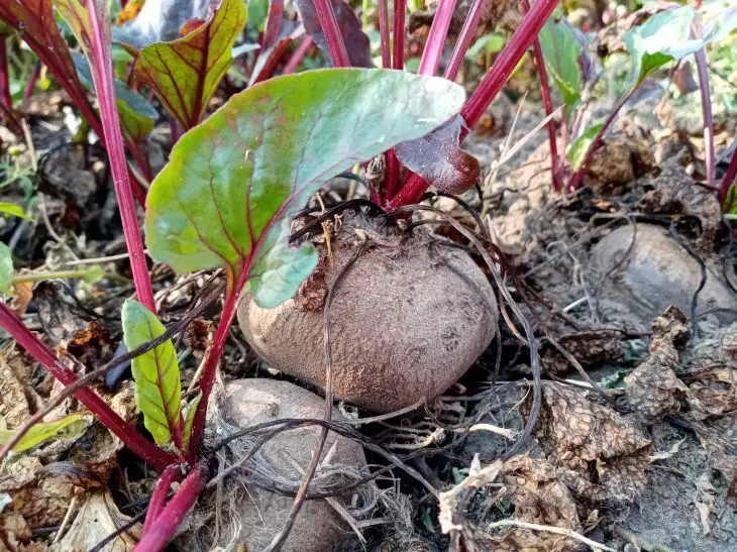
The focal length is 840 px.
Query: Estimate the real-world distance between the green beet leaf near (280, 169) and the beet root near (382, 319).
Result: Looks like 0.080 meters.
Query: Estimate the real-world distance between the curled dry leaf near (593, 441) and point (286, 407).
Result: Looks like 0.114 meters.
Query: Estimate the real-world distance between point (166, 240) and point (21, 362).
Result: Looks like 0.128 meters.
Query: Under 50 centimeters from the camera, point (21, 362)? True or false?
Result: true
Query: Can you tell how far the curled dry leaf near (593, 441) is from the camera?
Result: Its depth is about 0.308 meters.
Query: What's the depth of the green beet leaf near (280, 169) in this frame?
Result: 0.263 meters.
